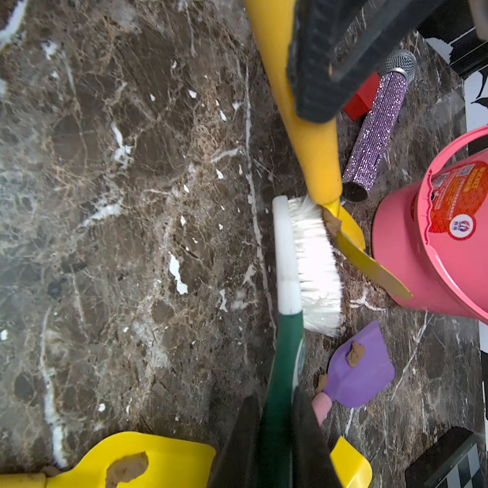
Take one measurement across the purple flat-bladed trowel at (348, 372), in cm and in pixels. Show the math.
Actual span ≈ 6.7 cm
Opposite edges: (333, 353), (370, 400)
Apparent span = √((370 − 333)² + (400 − 353)²) = 60 px
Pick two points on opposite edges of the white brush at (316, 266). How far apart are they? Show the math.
Actual span ≈ 1.8 cm
Opposite edges: (298, 269), (335, 264)
Apparent span = √((335 − 298)² + (269 − 264)²) = 37 px
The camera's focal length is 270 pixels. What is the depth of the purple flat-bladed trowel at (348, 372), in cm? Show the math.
Distance from the camera = focal length × actual span ÷ apparent span = 270 × 6.7 ÷ 60 = 30.1 cm
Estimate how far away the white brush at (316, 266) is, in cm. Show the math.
Distance from the camera = focal length × actual span ÷ apparent span = 270 × 1.8 ÷ 37 = 13.1 cm
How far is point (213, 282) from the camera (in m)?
0.236
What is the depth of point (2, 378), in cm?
15.9
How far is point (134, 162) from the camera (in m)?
0.212
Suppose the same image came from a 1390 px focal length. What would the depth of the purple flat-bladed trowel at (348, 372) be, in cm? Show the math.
Distance from the camera = focal length × actual span ÷ apparent span = 1390 × 6.7 ÷ 60 = 155.2 cm
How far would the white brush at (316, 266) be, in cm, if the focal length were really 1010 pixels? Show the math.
Distance from the camera = focal length × actual span ÷ apparent span = 1010 × 1.8 ÷ 37 = 49.1 cm
